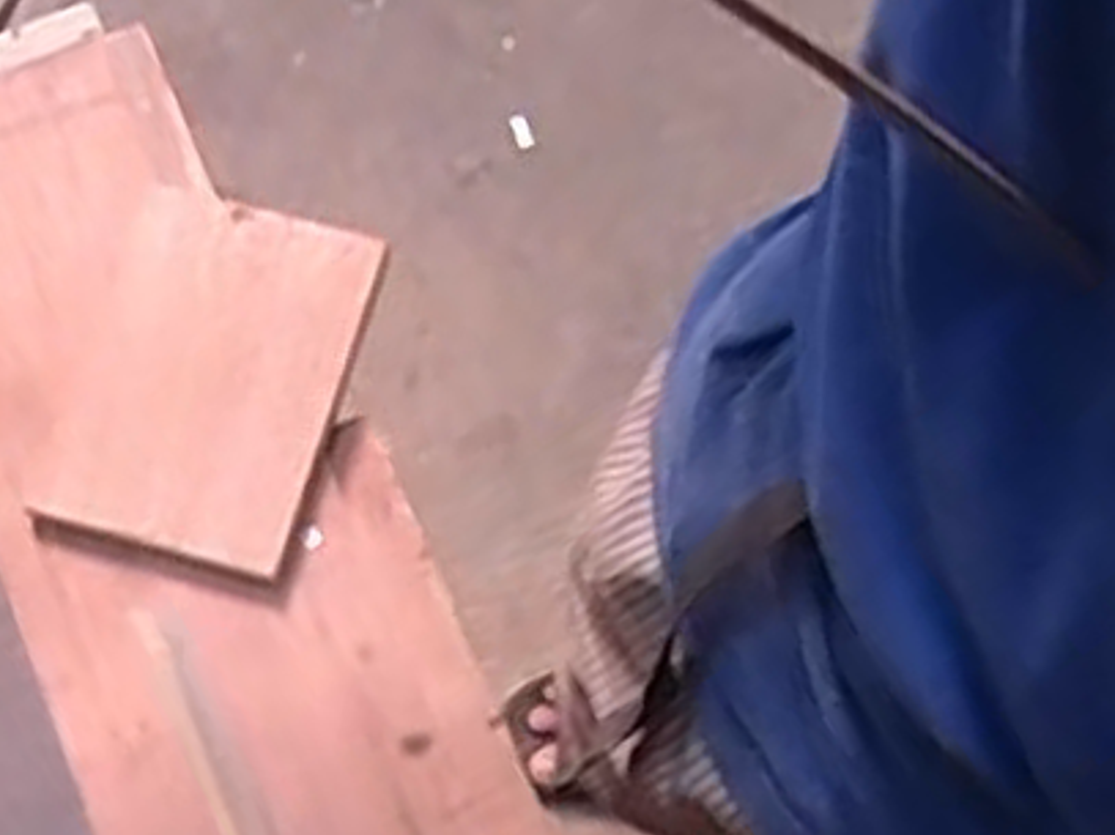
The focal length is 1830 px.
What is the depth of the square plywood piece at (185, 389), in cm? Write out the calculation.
Edges: (265, 209), (152, 553)
Actual size ~ 12.5 cm
Size in the image = sqrt((265 - 152)**2 + (553 - 209)**2) = 362 px
Distance = focal length * actual size / size in the image = 1830 * 12.5 / 362 = 63.2 cm
